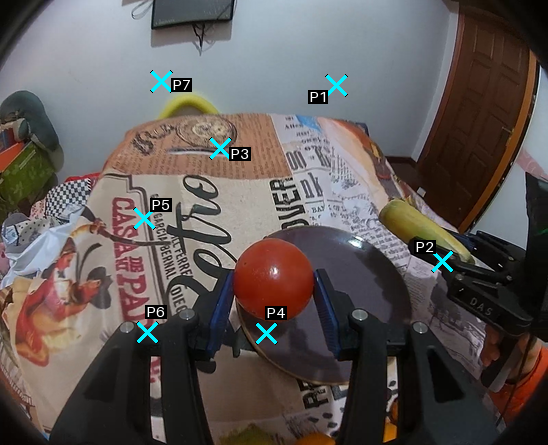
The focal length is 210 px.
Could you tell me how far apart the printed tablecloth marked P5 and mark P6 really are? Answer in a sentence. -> It comes to 242 mm.
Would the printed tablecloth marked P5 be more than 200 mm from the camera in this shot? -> yep
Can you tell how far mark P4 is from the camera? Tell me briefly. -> 166 mm or so.
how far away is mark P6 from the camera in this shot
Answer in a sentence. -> The depth is 61 mm.
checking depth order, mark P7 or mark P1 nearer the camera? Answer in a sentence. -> Mark P7 is closer to the camera.
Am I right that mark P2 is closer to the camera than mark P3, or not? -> yep
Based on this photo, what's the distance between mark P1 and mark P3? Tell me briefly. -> Straight line: 1166 mm.
